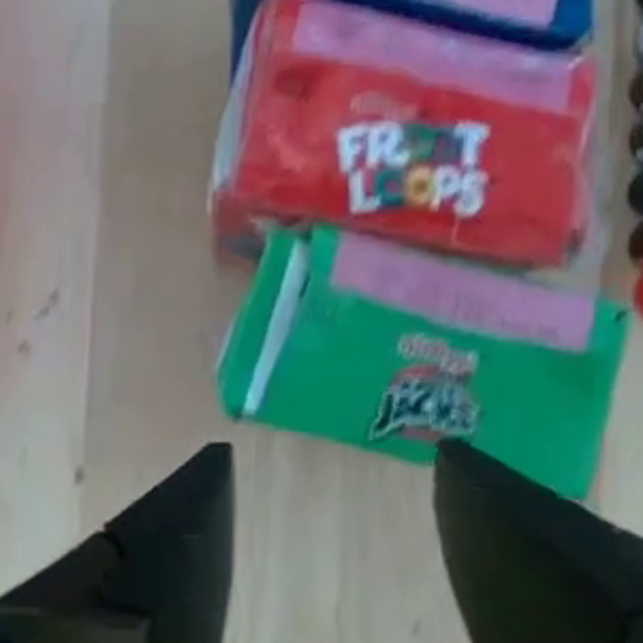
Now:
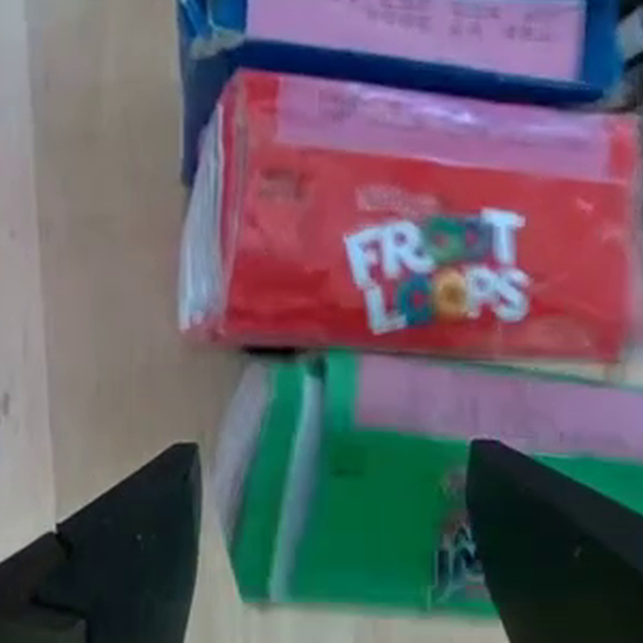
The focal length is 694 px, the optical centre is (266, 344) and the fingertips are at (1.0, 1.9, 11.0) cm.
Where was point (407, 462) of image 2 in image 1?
[371, 323]
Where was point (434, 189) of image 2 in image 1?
[417, 100]
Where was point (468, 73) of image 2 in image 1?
[459, 9]
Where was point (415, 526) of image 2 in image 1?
[369, 377]
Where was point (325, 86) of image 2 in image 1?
[341, 9]
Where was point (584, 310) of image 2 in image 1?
[532, 216]
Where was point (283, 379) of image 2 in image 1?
[276, 241]
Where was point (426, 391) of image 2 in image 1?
[393, 267]
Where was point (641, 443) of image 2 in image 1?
[572, 337]
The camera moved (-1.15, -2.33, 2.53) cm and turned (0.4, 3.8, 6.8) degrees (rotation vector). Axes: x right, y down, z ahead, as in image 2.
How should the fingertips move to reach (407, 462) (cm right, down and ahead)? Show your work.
Match in image 1: (371, 323)
Lens distortion: small
Without the rotation = (371, 323) rotated by (-0.4, -3.8, -6.8) degrees = (322, 319)
Disparity in y = 319 - 462 = -143 px
Pixels from centre = 319 - 344 = -25 px
Depth = (focal length * move down - pixels from centre * move ahead) / disparity = (694 * (-2.33) - (-25) * 2.53) / (-143) = (-1617.02 - (-63.25)) / (-143) = -1553.77 / (-143) = 10.9 cm
Right of the camera = (x - centre x) * depth / focal length = (407 - 266) * 10.9 / 694 = 2.2 cm
Down from the camera = (y - centre y) * depth / focal length = (462 - 344) * 10.9 / 694 = 1.9 cm
From the fingertips = (right, down, depth) - fingertips = (2.2, 1.9, 10.9) - (1.0, 1.9, 11.0) = (1.2, 0.0, -0.1) cm
Between the fingers? yes
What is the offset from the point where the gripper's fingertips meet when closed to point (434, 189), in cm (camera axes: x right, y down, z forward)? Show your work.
Match in image 1: (417, 100)
Lens distortion: small
Without the rotation = (417, 100) rotated by (-0.4, -3.8, -6.8) degrees = (340, 95)
Disparity in x = 340 - 434 = -94 px
Pixels from centre = 340 - 266 = 74 px
Depth = (focal length * move right - pixels from centre * move ahead) / disparity = (694 * (-1.15) - 74 * 2.53) / (-94) = (-798.1 - 187.22) / (-94) = -985.32 / (-94) = 10.5 cm
Right of the camera = (x - centre x) * depth / focal length = (434 - 266) * 10.5 / 694 = 2.5 cm
Down from the camera = (y - centre y) * depth / focal length = (189 - 344) * 10.5 / 694 = -2.3 cm
From the fingertips = (right, down, depth) - fingertips = (2.5, -2.3, 10.5) - (1.0, 1.9, 11.0) = (1.5, -4.2, -0.5) cm
Between the fingers? no
